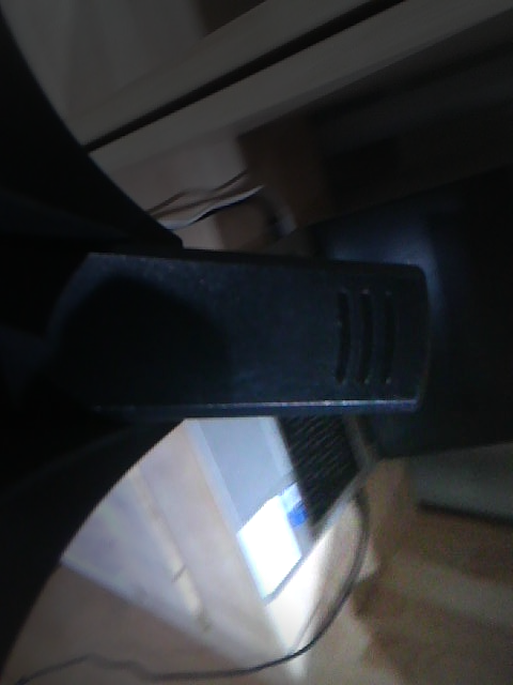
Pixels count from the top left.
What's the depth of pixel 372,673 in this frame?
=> 56.9 centimetres
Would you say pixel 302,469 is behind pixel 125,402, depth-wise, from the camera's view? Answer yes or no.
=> yes
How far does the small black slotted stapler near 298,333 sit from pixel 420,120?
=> 57.2 centimetres
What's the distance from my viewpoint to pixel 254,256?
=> 10.0 centimetres
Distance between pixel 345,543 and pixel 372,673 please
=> 13.2 centimetres
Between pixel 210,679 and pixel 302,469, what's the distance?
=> 31.2 centimetres
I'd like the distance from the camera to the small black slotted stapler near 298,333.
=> 10.2 centimetres
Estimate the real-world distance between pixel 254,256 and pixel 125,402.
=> 3.6 centimetres
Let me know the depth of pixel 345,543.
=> 62.2 centimetres
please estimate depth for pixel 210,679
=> 64.2 centimetres
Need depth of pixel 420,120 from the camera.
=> 59.7 centimetres
